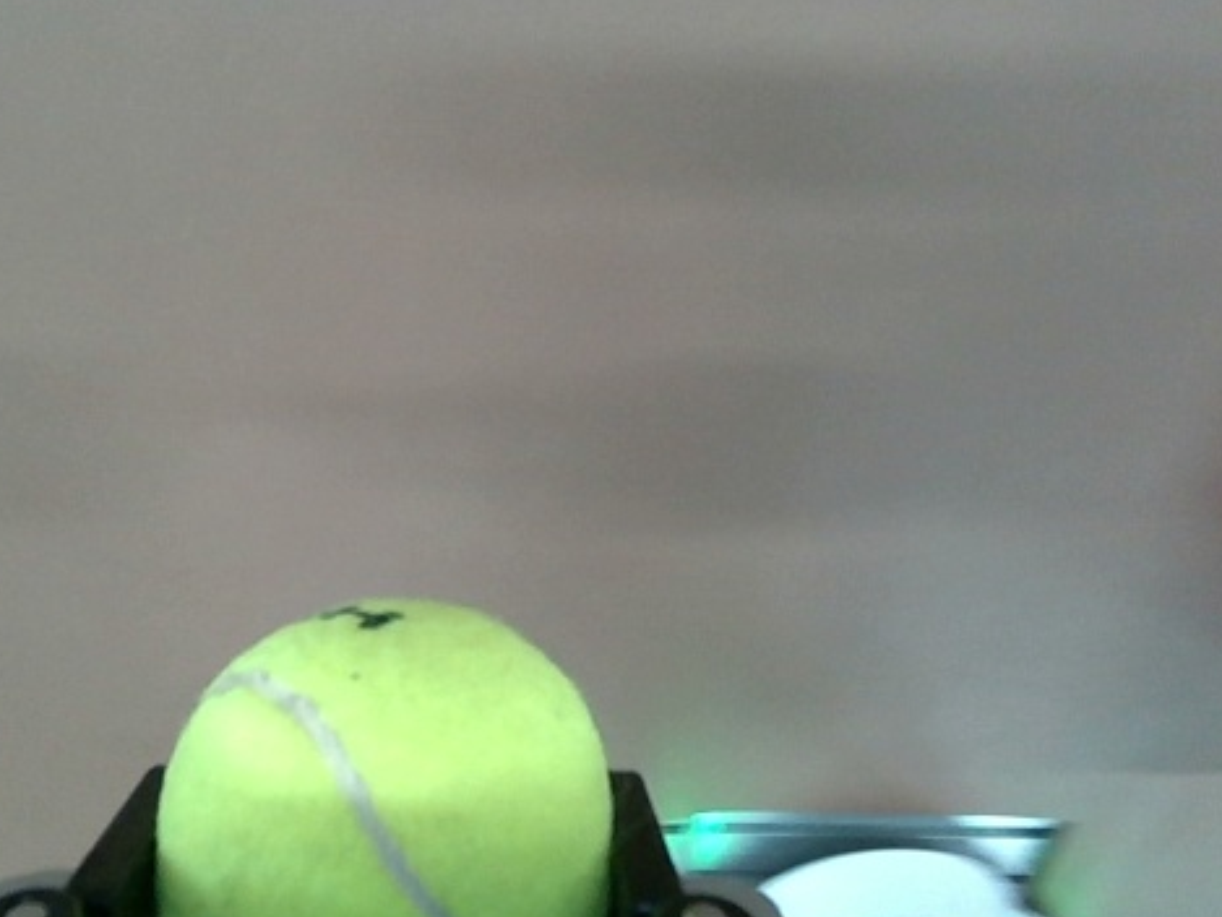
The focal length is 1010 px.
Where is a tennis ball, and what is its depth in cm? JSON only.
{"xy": [384, 837], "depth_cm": 11.7}
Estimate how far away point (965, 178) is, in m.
0.28
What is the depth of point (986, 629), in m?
0.38
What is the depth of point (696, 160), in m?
0.28
